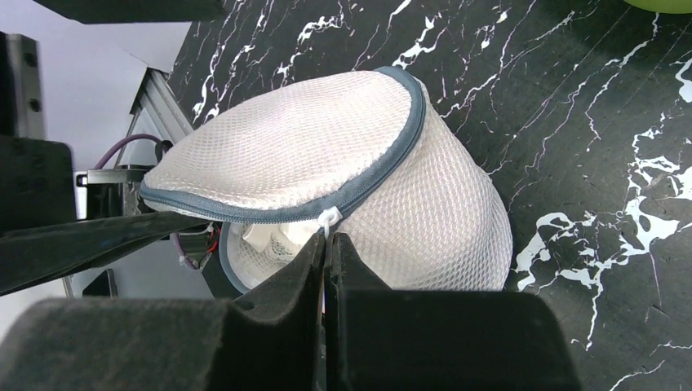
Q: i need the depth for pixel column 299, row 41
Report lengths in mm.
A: 404 millimetres.
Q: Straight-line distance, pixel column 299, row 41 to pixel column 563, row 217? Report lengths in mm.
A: 325 millimetres.
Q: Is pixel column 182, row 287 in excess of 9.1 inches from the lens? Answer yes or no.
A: Yes.
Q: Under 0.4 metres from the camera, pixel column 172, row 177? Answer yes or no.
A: Yes.
